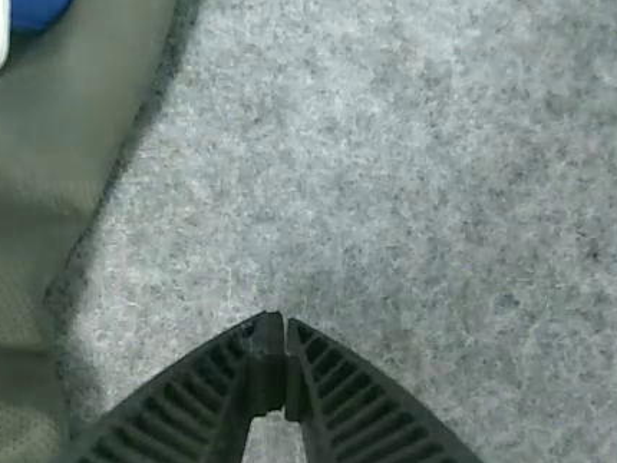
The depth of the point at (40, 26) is 15 centimetres.
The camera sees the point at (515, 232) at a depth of 13 centimetres.
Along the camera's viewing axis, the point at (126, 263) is 14 centimetres out.
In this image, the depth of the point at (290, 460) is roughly 13 centimetres.
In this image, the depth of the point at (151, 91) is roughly 14 centimetres.
